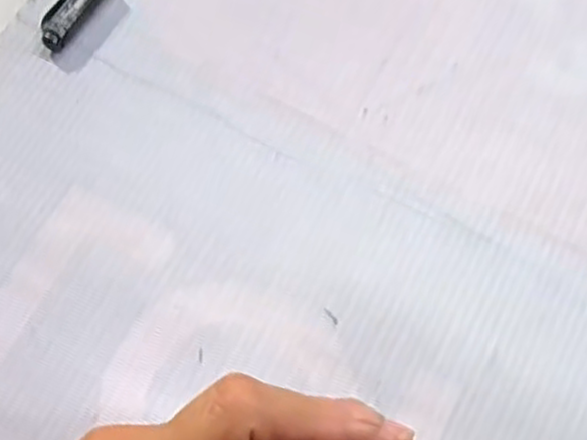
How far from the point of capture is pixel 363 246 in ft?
0.985

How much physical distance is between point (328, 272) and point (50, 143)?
119mm

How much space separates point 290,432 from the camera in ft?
0.668

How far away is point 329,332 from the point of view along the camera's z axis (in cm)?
28.5

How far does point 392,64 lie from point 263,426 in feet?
0.604

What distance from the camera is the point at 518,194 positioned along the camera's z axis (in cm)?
31.6

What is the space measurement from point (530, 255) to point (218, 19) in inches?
6.15

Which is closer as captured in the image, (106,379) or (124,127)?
(106,379)

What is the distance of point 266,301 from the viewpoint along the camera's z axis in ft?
0.941

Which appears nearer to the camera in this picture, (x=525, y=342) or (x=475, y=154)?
(x=525, y=342)

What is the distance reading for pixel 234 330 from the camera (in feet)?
0.920

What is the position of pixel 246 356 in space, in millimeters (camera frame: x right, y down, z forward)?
(-17, 49, 277)

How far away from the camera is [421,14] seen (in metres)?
0.346

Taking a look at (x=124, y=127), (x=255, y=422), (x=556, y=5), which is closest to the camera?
(x=255, y=422)

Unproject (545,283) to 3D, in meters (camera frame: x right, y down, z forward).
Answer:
(0.091, 0.024, 0.301)

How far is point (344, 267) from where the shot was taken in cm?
29.5

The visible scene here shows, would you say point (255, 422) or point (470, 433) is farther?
point (470, 433)

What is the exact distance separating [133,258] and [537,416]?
0.153 m

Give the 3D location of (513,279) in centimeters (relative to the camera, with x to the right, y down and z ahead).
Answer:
(7.9, 2.3, 30.1)

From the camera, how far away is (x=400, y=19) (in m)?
0.343

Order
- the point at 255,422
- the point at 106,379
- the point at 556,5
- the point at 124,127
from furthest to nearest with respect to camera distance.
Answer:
the point at 556,5 > the point at 124,127 > the point at 106,379 > the point at 255,422

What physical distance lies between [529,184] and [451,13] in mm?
81

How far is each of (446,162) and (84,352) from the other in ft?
0.513
